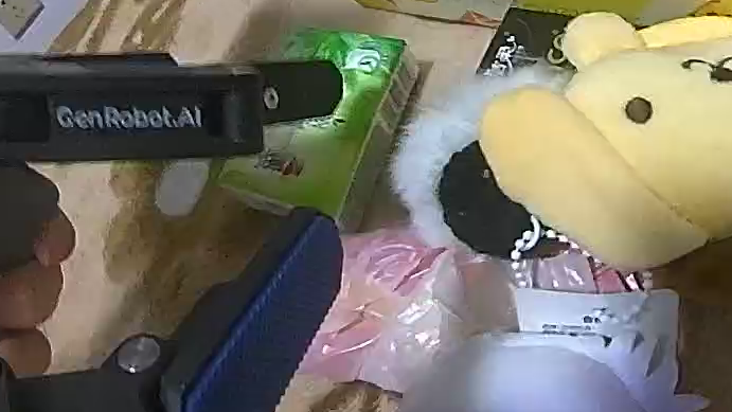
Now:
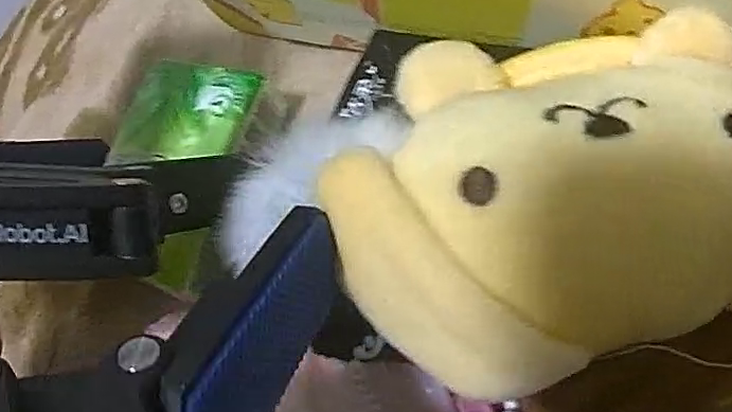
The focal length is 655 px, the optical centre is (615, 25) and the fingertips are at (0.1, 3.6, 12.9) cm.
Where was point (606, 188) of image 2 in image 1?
[725, 118]
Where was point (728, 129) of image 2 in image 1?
out of view
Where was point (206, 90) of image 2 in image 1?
[354, 52]
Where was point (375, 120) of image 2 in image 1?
[524, 74]
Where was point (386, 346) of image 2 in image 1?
[543, 237]
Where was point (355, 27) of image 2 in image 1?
[491, 5]
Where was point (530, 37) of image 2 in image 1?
[648, 17]
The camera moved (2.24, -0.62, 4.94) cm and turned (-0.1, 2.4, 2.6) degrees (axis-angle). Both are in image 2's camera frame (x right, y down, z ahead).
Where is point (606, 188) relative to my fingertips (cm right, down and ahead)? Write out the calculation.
In image 1: (725, 118)
Lens distortion: small
With the camera's turn undone = (725, 118) rotated by (0.1, -2.4, -2.6) degrees = (701, 112)
Parallax in x = 701 - 606 = 95 px
Pixels from centre = 701 - 615 = 86 px
Depth = (focal length × move right - pixels from centre × move ahead) / parallax = (655 × 2.24 - 86 × 4.94) / 95 = (1467.2 - 424.84) / 95 = 1042.36 / 95 = 11.0 cm
Right of the camera = (x - centre x) × depth / focal length = (606 - 615) × 11.0 / 655 = -0.2 cm
Down from the camera = (y - centre y) × depth / focal length = (188 - 25) × 11.0 / 655 = 2.7 cm
Offset = (right, down, depth) - fingertips = (-0.2, 2.7, 11.0) - (0.1, 3.6, 12.9) = (-0.3, -0.9, -1.9) cm
If I closed now, would that point be between the fingertips? maybe
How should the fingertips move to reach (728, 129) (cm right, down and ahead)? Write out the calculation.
In image 1: out of view, so can't triangulate
Estimated depth ≈ 11.6 cm
Right of the camera = (x - centre x) × depth / focal length = (728 - 615) × 11.6 / 655 = 2.0 cm
Down from the camera = (y - centre y) × depth / focal length = (129 - 25) × 11.6 / 655 = 1.8 cm
Offset = (right, down, depth) - fingertips = (2.0, 1.8, 11.6) - (0.1, 3.6, 12.9) = (1.9, -1.8, -1.3) cm
If I closed now, would that point be between the fingertips? no
